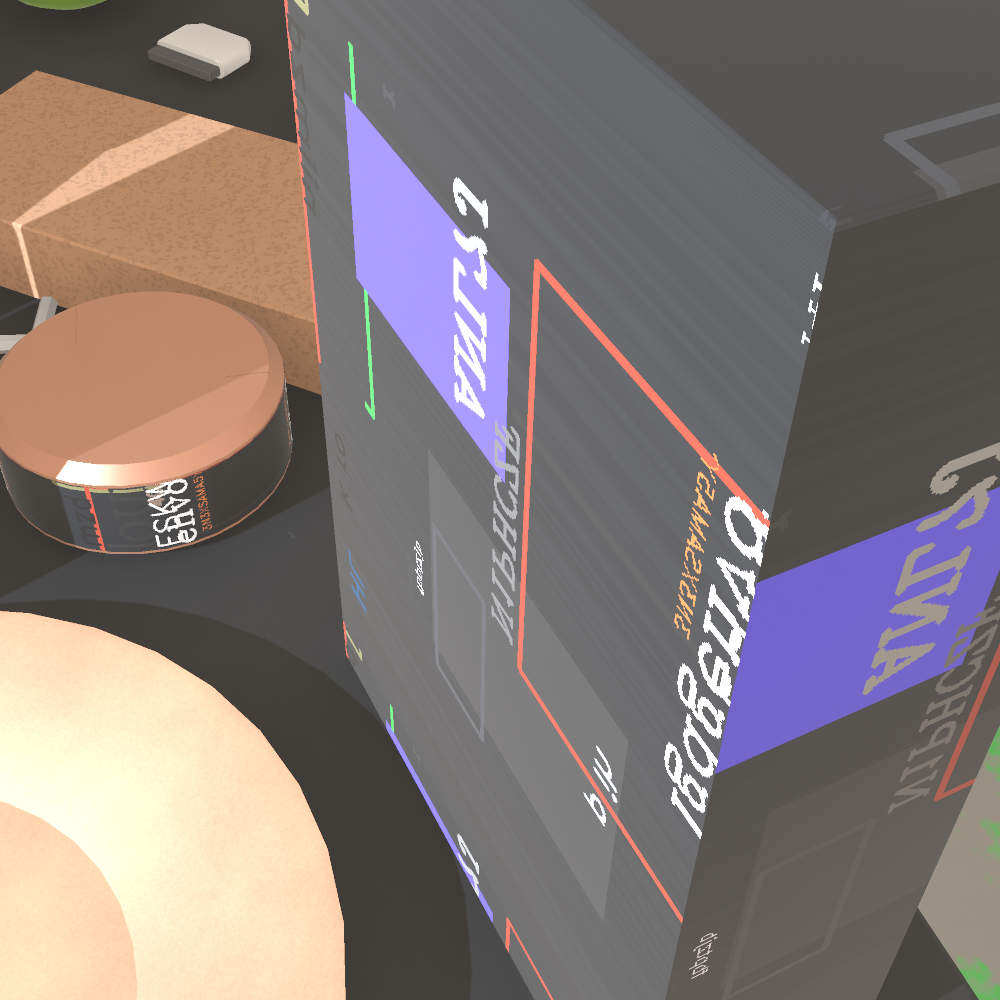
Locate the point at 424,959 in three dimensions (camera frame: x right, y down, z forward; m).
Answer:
(-0.017, 0.103, 0.318)

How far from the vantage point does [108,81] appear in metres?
0.59

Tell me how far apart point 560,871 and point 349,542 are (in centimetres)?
10.3

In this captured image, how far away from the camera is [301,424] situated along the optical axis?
443 mm

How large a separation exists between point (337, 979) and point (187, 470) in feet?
0.48

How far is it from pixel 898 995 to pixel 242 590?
0.20 m

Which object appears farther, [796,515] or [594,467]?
[594,467]

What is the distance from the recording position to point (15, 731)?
1.140 ft

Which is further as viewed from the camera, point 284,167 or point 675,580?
point 284,167

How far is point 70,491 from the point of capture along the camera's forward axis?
382 millimetres

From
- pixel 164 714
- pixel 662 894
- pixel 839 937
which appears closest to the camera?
pixel 662 894

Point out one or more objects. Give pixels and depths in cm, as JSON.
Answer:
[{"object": "can", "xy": [143, 422], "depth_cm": 39.1}]

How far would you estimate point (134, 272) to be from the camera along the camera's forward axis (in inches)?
17.86

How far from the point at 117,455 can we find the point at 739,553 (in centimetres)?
25.7

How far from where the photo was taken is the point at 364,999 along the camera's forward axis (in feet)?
1.02

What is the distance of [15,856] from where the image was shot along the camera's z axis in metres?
0.33

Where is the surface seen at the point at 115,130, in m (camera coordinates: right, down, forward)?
(-0.138, -0.132, 0.507)

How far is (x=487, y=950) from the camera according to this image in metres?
0.32
